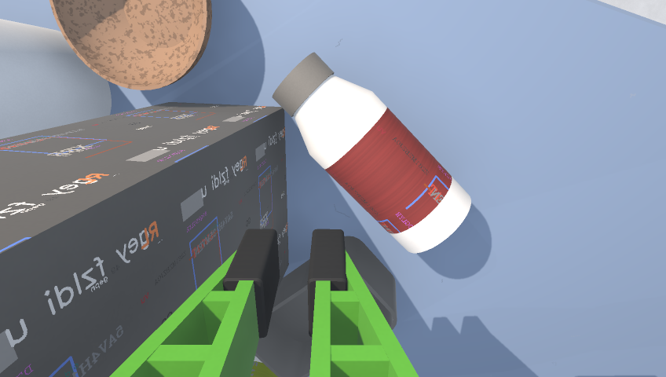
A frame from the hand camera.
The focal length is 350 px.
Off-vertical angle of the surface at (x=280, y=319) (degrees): 89 degrees
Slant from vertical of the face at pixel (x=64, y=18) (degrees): 8 degrees
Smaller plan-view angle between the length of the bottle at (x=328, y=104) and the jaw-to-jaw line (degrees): 44 degrees
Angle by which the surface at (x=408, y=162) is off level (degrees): 39 degrees
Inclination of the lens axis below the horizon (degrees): 67 degrees
